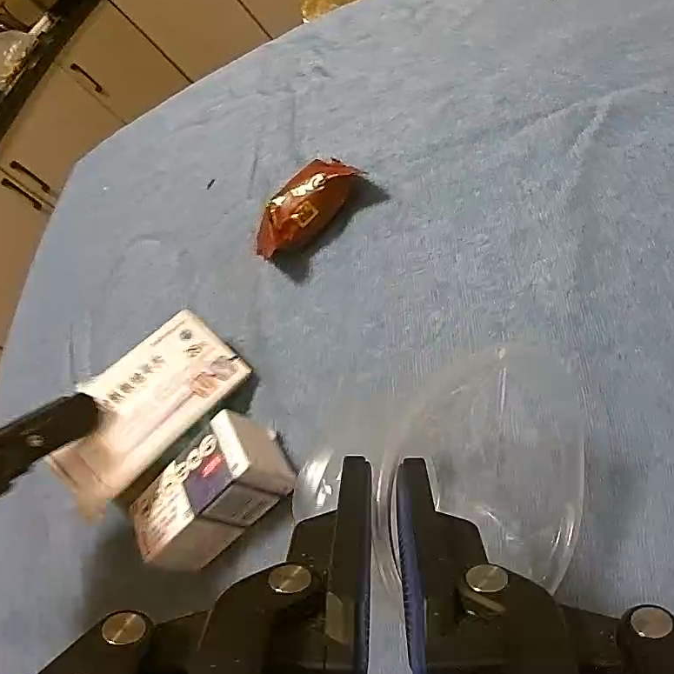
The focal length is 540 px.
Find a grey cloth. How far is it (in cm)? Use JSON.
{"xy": [609, 170], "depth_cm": 23.2}
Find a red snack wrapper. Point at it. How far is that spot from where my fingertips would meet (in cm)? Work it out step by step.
Where the fingertips would meet: at (376, 480), depth ≈ 12.9 cm
Red snack wrapper: at (304, 205), depth ≈ 28.3 cm
Ahead = object depth - fingertip depth = 28.3 - 12.9 = 15.4 cm
Right of the fingertips ≈ -3.7 cm
Down from the fingertips ≈ -10.5 cm
Distance = √(ahead² + right² + down²) = √(15.4² + (-3.7)² + (-10.5)²) = 19.0 cm
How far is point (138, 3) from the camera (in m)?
1.332
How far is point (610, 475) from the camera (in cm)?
18.0
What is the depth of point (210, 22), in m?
1.448
